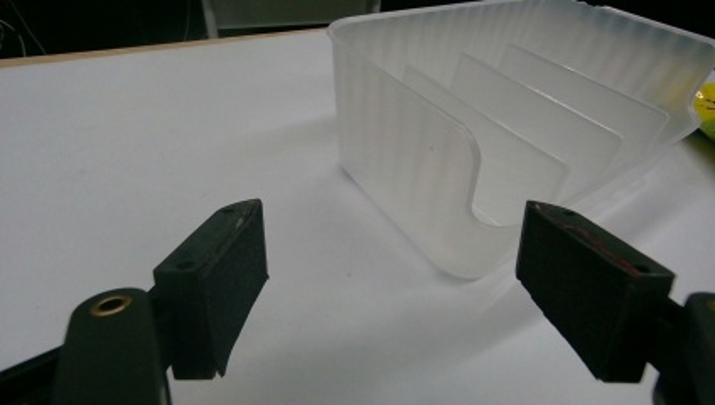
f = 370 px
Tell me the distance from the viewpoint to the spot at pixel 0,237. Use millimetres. ~192 mm.
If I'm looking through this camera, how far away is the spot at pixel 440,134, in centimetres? ~15.6 cm.
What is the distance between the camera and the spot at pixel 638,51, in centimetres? ~27.7 cm.
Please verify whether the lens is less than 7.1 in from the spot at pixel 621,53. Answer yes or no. No.
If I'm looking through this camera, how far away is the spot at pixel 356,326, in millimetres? ~175 mm.
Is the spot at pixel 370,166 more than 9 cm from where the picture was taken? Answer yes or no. Yes.
